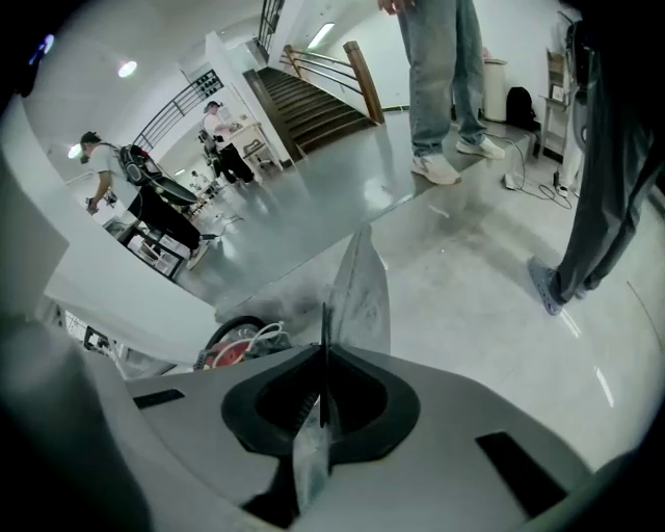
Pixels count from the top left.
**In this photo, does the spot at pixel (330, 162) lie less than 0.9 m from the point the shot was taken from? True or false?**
false

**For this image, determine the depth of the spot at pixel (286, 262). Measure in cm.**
65.8 cm from the camera.

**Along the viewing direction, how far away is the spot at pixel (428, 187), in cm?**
59.8 cm.

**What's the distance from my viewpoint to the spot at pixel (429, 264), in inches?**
Estimated at 27.6 in.

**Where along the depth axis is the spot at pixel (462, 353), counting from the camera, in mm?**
The camera is 451 mm from the spot at pixel (462, 353).

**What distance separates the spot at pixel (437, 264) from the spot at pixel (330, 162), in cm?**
They're about 117.2 cm apart.

